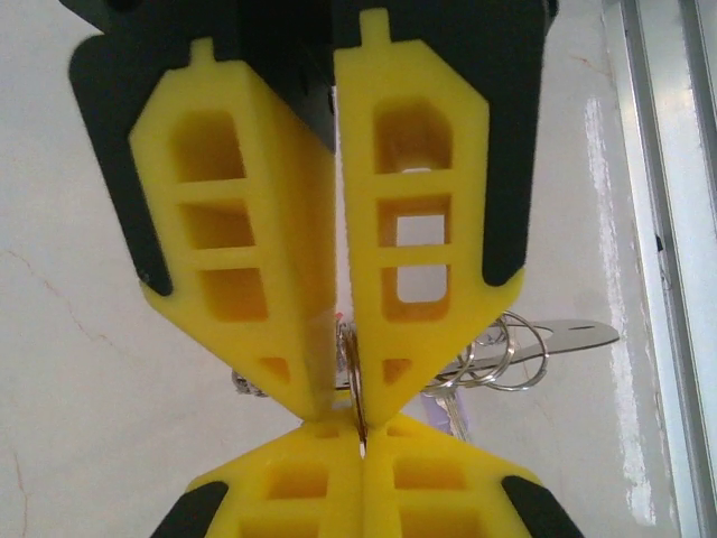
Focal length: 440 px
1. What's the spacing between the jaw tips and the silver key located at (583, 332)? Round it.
About 0.19m from the silver key located at (583, 332).
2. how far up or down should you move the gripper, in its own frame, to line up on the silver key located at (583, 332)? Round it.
Move the gripper 0.07m down.
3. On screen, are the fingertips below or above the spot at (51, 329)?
In the camera image, the fingertips are below the spot at (51, 329).
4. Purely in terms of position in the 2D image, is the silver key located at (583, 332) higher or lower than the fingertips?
The silver key located at (583, 332) is higher in the 2D image.
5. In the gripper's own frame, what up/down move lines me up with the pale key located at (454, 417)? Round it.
The gripper should go 0.11m down.
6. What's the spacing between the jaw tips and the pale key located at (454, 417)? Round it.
About 0.17m from the pale key located at (454, 417).
